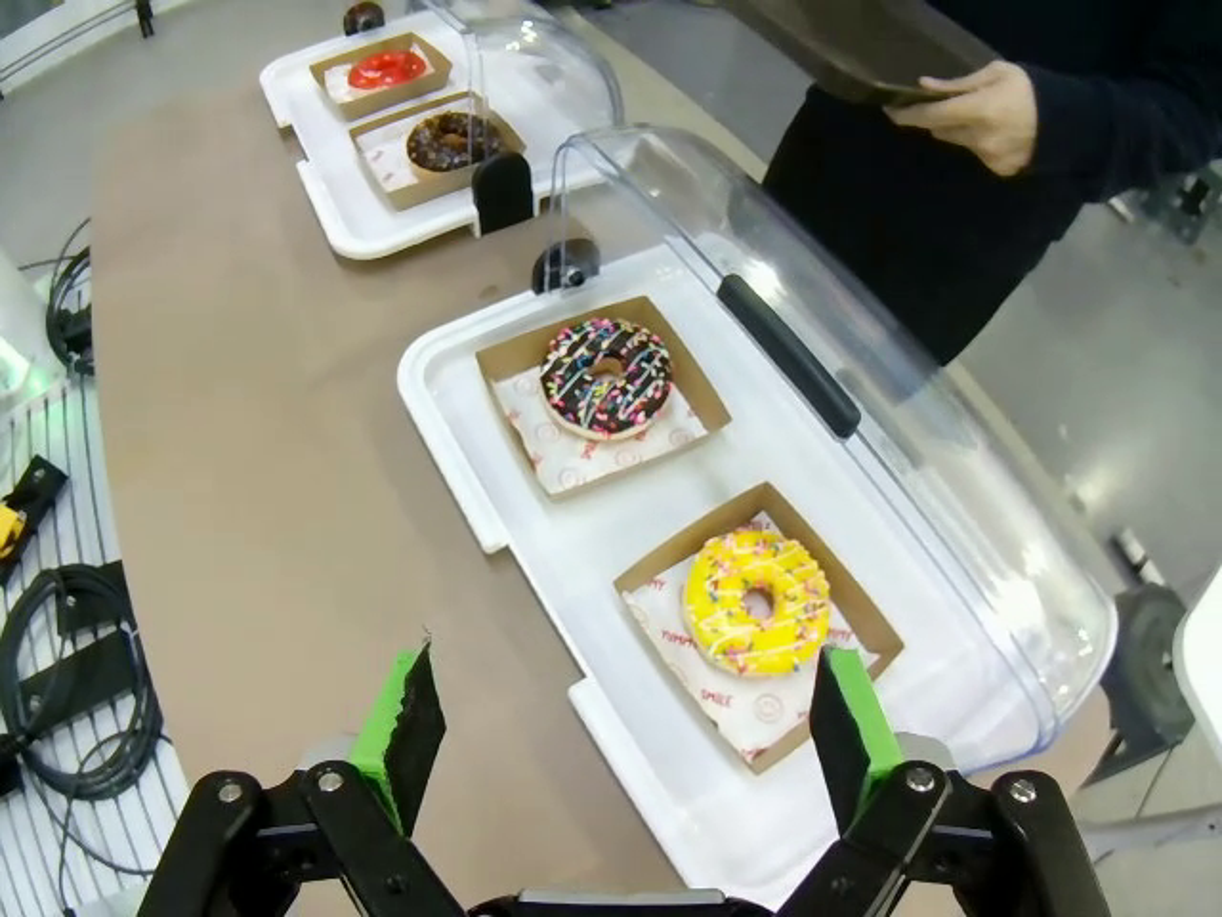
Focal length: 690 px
1. Do you know how wide the sprinkled donut at pixel 604,371 is, in cm? A rough figure will do.
I'd put it at 9 centimetres.
2. Along the viewing direction, how far away is the chocolate donut at pixel 447,142, in cm? A rough figure will do.
Its depth is about 61 centimetres.
3. Which is nearer to the camera, would you say: the yellow donut at pixel 745,562 or the sprinkled donut at pixel 604,371?
That's the yellow donut.
4. How far into the scene is the white tray at pixel 739,831, counting from the camera, in cm? A rough figure will do.
Approximately 37 centimetres.
5. how far the yellow donut at pixel 745,562 from the chocolate donut at pixel 447,142
Give it in cm. A rough figure will do.
Just about 49 centimetres.
